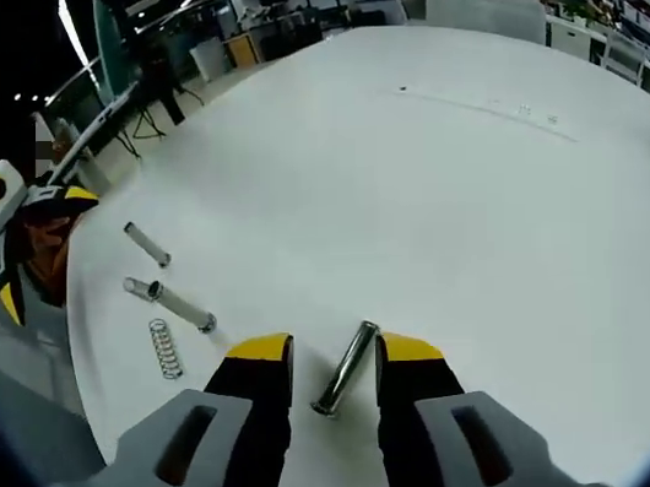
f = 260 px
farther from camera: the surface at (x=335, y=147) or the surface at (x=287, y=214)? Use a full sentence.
Seen from the camera, of the surface at (x=335, y=147) and the surface at (x=287, y=214) the further one is the surface at (x=335, y=147).
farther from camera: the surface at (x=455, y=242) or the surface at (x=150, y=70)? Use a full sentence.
Seen from the camera, of the surface at (x=455, y=242) and the surface at (x=150, y=70) the further one is the surface at (x=150, y=70).
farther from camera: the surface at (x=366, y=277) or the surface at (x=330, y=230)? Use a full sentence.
Seen from the camera, of the surface at (x=366, y=277) and the surface at (x=330, y=230) the further one is the surface at (x=330, y=230).
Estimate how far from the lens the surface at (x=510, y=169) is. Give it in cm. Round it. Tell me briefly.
The surface at (x=510, y=169) is at a depth of 18 cm.
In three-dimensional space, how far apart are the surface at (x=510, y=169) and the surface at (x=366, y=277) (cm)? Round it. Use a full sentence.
The surface at (x=366, y=277) lies at a distance from the surface at (x=510, y=169) of about 16 cm.
